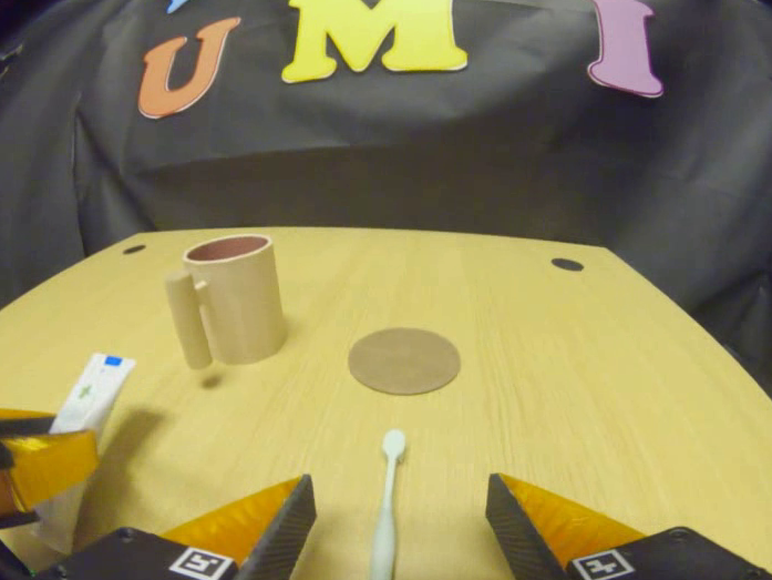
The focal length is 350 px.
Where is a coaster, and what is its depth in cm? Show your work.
Pixel: (405, 360)
Endpoints: (348, 361), (460, 361)
Apparent size = 460 - 348 = 112 px
Real size ≈ 9.1 cm
Distance = focal length * real size / apparent size = 350 * 9.1 / 112 = 28.4 cm
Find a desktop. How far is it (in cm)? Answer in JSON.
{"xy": [636, 413], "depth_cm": 22.3}
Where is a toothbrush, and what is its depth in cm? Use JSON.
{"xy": [381, 568], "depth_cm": 12.3}
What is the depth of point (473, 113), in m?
0.546
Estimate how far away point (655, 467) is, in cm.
17.3
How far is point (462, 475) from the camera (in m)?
0.184
